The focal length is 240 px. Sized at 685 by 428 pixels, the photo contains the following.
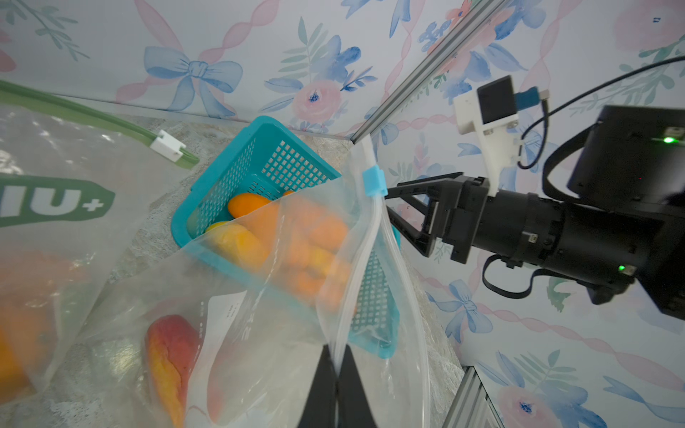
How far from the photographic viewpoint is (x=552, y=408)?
571 millimetres

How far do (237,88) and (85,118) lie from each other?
0.40 meters

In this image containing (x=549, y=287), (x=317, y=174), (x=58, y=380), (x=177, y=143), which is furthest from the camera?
(x=549, y=287)

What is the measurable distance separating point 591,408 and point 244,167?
86.8 centimetres

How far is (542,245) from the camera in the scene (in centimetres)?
19.8

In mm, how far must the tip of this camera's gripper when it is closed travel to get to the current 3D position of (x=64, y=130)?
156

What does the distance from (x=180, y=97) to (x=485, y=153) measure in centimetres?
48.4

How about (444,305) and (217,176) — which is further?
(444,305)

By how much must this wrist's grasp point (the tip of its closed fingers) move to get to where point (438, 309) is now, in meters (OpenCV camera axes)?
(0.303, 0.207, 0.627)

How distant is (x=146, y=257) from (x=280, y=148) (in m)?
0.26

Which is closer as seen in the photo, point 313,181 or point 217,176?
point 217,176

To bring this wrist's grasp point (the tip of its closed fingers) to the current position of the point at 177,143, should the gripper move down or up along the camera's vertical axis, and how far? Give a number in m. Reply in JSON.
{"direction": "up", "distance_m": 0.092}

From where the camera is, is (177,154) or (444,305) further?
(444,305)

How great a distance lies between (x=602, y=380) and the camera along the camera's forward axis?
50.6 centimetres

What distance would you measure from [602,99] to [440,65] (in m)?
0.33

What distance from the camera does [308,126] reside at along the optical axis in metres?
0.66

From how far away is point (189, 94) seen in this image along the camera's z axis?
42.7 cm

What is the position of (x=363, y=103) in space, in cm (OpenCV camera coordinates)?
(7.3, -30.4, 67.9)

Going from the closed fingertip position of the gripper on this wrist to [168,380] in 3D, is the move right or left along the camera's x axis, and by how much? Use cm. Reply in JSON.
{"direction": "left", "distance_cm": 18.5}

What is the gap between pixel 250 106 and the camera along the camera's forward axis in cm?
51.3

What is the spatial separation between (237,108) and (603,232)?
22.40 inches

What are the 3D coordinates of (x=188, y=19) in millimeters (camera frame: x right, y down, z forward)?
(-207, -259, 333)

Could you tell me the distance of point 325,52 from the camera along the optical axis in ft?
1.58

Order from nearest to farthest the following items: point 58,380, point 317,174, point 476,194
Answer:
point 476,194
point 58,380
point 317,174

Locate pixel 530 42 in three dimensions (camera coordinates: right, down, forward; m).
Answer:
(0.415, -0.353, 0.513)

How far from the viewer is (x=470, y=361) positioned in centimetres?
68.1

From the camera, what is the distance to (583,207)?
19.9cm
